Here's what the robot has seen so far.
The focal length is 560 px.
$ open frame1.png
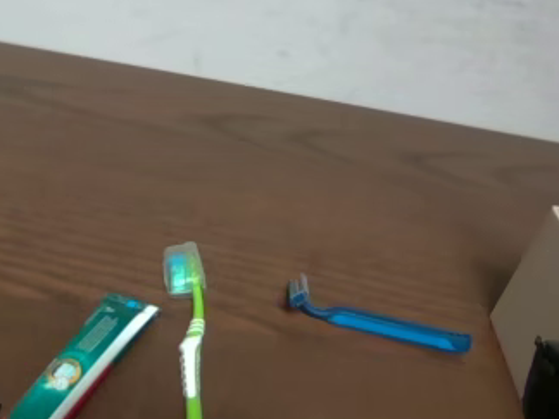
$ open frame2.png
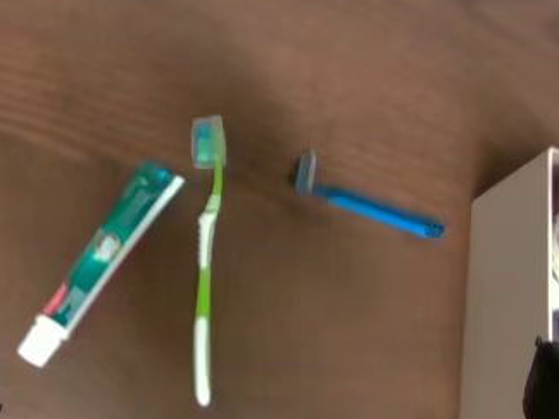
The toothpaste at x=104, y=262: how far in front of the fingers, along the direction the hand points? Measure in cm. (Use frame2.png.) 20.8 cm
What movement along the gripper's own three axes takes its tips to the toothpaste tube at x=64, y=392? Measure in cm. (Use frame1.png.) 8.1 cm left, 12.3 cm down, 10.9 cm forward
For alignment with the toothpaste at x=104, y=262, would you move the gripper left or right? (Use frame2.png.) left
